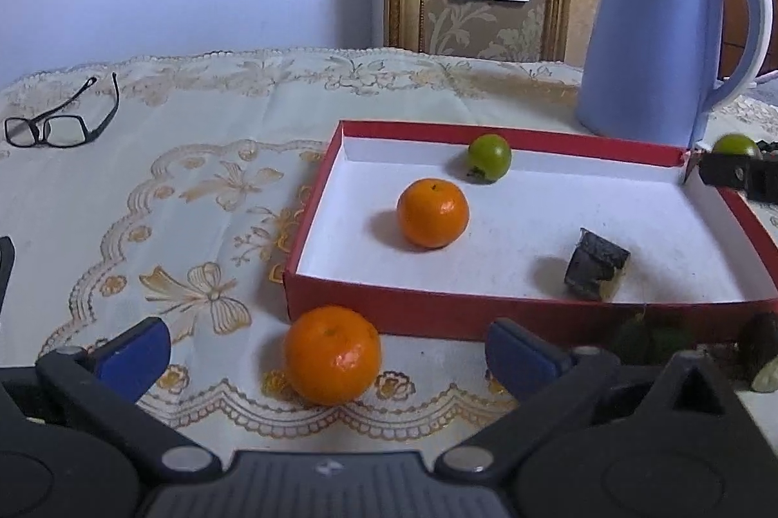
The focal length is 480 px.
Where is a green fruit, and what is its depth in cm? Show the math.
Position in the image: (489, 157)
Edge pixels: (489, 133), (489, 183)
Size in pixels = 183 - 133 = 50 px
True size: about 3.7 cm
Depth = focal length * true size / size in pixels = 480 * 3.7 / 50 = 35.5 cm
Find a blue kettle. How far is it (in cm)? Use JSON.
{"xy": [658, 37], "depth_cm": 34.8}
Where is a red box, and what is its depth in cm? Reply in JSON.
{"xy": [410, 313], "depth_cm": 22.0}
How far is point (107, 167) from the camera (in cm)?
39.1
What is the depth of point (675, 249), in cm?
27.3
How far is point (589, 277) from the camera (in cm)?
22.8
